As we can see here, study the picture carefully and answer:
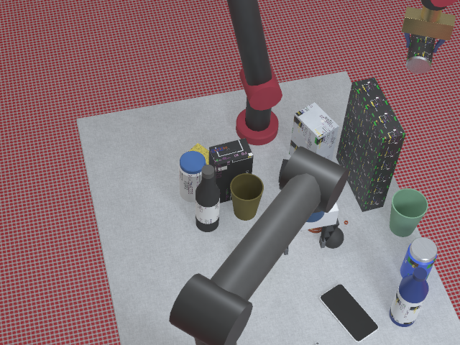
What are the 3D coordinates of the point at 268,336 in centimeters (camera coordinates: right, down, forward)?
(9.1, 38.8, 201.2)

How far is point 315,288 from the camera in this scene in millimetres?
2091

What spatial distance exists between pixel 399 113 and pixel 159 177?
5.514 ft

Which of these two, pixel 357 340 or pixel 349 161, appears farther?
pixel 349 161

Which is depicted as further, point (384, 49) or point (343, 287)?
point (384, 49)

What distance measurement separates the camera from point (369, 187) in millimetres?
2135

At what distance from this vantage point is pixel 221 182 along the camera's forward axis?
84.77 inches

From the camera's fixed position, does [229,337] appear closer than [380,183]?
Yes

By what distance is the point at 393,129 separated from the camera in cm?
199.5

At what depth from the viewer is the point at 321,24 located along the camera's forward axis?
12.982ft

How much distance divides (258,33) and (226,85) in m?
1.699

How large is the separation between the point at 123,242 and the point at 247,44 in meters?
0.586

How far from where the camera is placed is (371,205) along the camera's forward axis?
2.211 m

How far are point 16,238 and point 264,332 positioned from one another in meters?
1.513

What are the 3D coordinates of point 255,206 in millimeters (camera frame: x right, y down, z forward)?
(64, 86, 2149)

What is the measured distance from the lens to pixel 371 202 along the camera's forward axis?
7.213 feet

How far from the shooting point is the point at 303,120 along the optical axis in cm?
217.8
